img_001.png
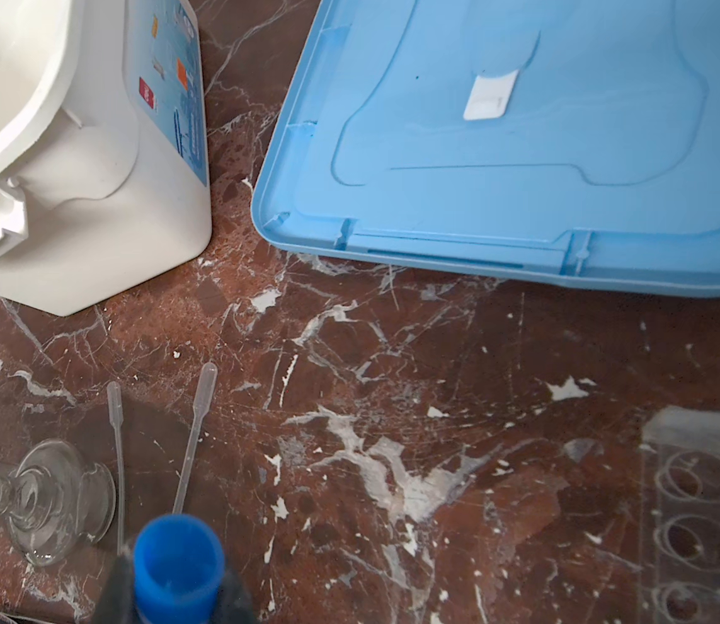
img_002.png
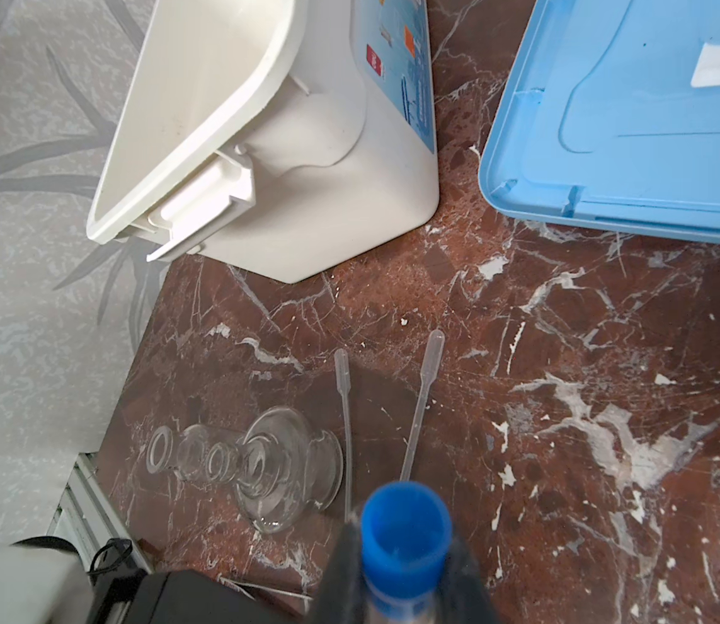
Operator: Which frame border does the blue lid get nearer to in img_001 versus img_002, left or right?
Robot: left
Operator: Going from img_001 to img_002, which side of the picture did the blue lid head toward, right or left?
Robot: right
